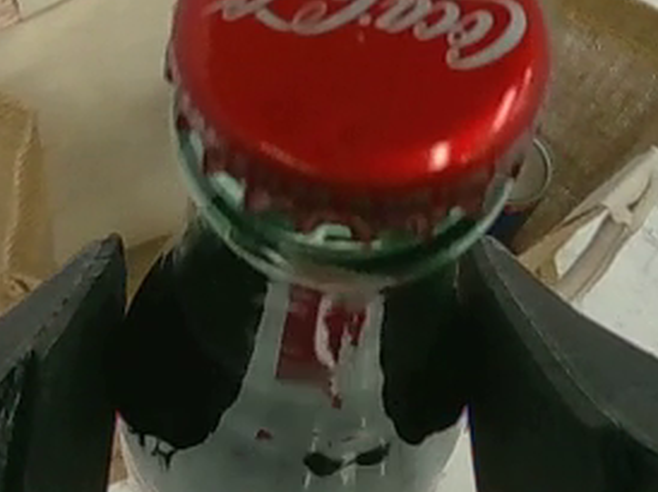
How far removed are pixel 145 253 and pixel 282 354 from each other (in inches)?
19.12

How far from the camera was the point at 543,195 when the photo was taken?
1.671ft

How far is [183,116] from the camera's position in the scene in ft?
0.272

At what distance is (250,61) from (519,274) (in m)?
0.058

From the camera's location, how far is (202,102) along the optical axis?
0.258 feet

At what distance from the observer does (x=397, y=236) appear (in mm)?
80

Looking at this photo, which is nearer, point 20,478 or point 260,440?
point 20,478

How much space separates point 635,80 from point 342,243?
0.382m

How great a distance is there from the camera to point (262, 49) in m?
0.080

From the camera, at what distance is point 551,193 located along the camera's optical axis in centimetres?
51.7

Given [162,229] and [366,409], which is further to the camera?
[162,229]

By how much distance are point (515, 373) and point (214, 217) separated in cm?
3.9

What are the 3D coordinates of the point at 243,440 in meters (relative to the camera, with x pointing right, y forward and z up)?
(-0.011, 0.120, -0.024)

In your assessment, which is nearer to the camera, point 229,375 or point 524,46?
point 524,46

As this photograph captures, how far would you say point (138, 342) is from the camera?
133 mm

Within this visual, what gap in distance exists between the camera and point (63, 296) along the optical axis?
11.5cm

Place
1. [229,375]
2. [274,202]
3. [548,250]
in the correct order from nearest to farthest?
1. [274,202]
2. [229,375]
3. [548,250]

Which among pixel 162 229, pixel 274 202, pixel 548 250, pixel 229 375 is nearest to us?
pixel 274 202

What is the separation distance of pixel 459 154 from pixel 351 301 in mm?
28

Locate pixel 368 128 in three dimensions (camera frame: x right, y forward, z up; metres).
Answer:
(0.003, 0.076, 0.010)

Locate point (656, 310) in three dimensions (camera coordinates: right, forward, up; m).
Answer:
(0.213, 0.624, -0.041)

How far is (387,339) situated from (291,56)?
0.042 metres

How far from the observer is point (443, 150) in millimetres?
76
